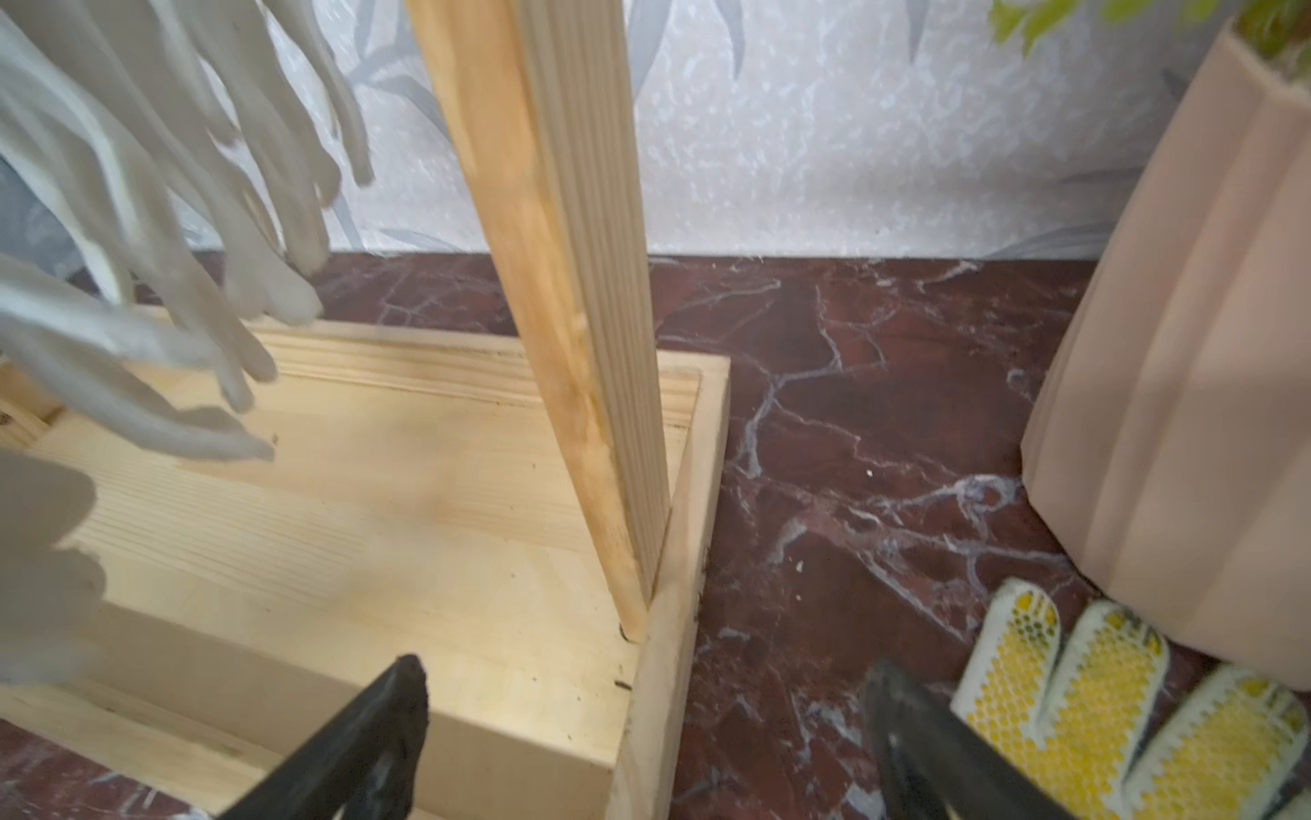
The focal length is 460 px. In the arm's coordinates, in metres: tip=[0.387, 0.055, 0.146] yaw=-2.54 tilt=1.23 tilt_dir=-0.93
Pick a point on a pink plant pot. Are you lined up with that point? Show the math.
Pink plant pot: at (1169, 357)
Spot straight below the gripper: (678, 768)
Offset right in the image ≈ 0.176 m
Offset up in the image ≈ 0.092 m
Image right, in the arm's axes = (cos(yaw), sin(yaw)) = (cos(-2.54), sin(-2.54)) = (-0.824, -0.566)
Image up, in the arm's axes = (-sin(yaw), cos(yaw)) = (0.566, -0.824)
Move = offset right × image right + offset up × image up = 0.176 × (-0.824, -0.566) + 0.092 × (0.566, -0.824) = (-0.093, -0.175) m
Goal = tip + move = (0.387, 0.055) + (-0.093, -0.175) = (0.294, -0.120) m
Distance to move = √((-0.093)² + (-0.175)²) = 0.198 m
Lined up (within 0.02 m)? 0.198 ≥ 0.02, so no
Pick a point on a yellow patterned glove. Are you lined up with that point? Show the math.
Yellow patterned glove: at (1107, 708)
Spot straight below the gripper: (678, 768)
Offset right in the image ≈ 0.173 m
Offset up in the image ≈ 0.021 m
Image right, in the arm's axes = (cos(yaw), sin(yaw)) = (cos(-2.54), sin(-2.54)) = (-0.824, -0.566)
Image up, in the arm's axes = (-sin(yaw), cos(yaw)) = (0.566, -0.824)
Move = offset right × image right + offset up × image up = 0.173 × (-0.824, -0.566) + 0.021 × (0.566, -0.824) = (-0.131, -0.115) m
Goal = tip + move = (0.387, 0.055) + (-0.131, -0.115) = (0.256, -0.060) m
Distance to move = √((-0.131)² + (-0.115)²) = 0.174 m
Lined up (within 0.02 m)? 0.174 ≥ 0.02, so no
